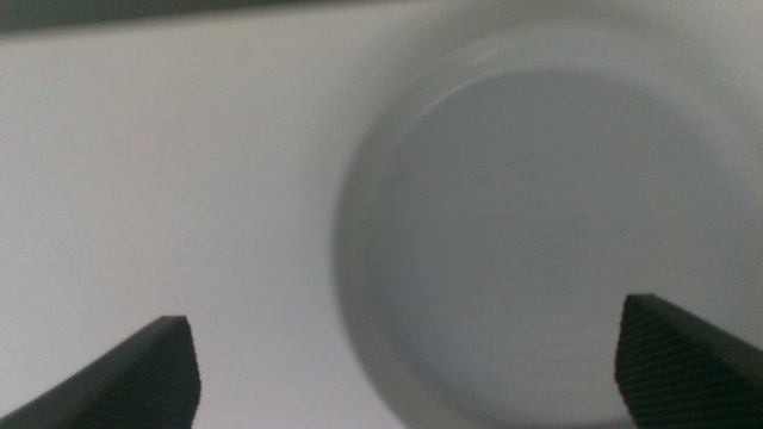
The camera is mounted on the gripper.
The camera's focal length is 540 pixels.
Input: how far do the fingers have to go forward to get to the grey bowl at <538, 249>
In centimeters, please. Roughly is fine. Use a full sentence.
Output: In the pointing direction, the distance still to close between the jaws and the grey bowl at <538, 249> is 10 cm.
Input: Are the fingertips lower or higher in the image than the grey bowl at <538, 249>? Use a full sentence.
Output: In the image, the fingertips appear lower than the grey bowl at <538, 249>.
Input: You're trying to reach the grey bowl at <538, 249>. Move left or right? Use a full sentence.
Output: Measured against the claw, the grey bowl at <538, 249> lies right.
